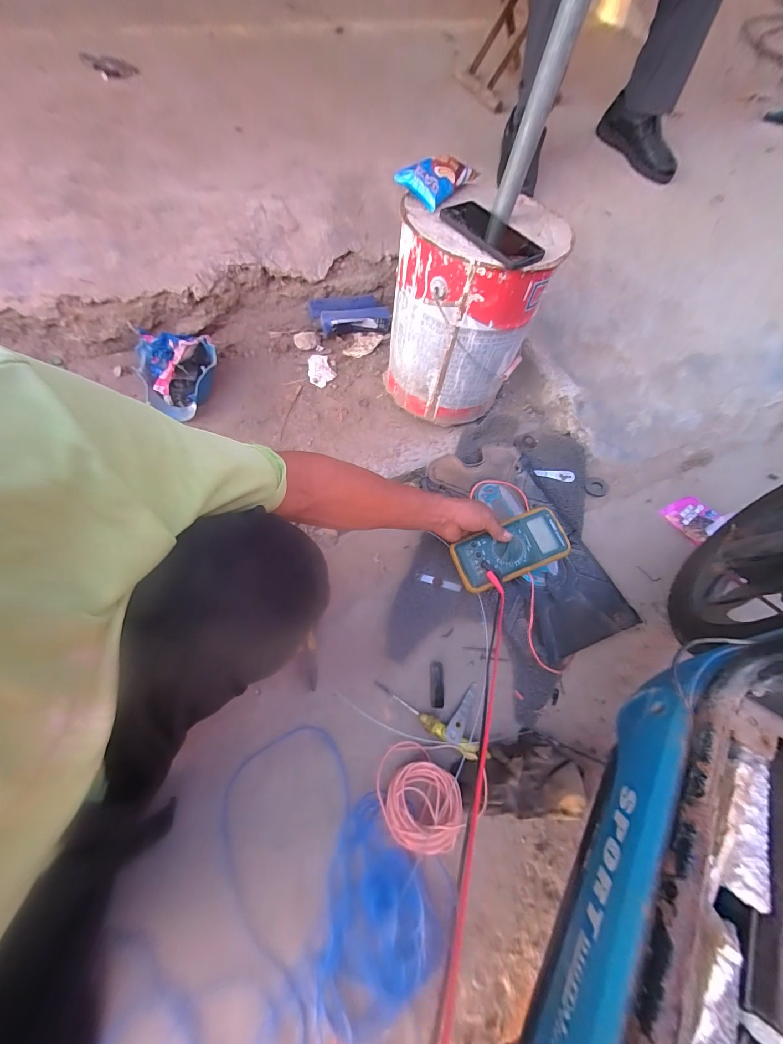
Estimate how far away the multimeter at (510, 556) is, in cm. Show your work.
Endpoints: (457, 572), (562, 528)
True span ≈ 19.3 cm
Span in pixels = √((562 − 457)² + (572 − 528)²) = 114 px
Focal length ≈ 340 px
Depth = focal length × true span ÷ span in pixels = 340 × 19.3 ÷ 114 = 57.6 cm
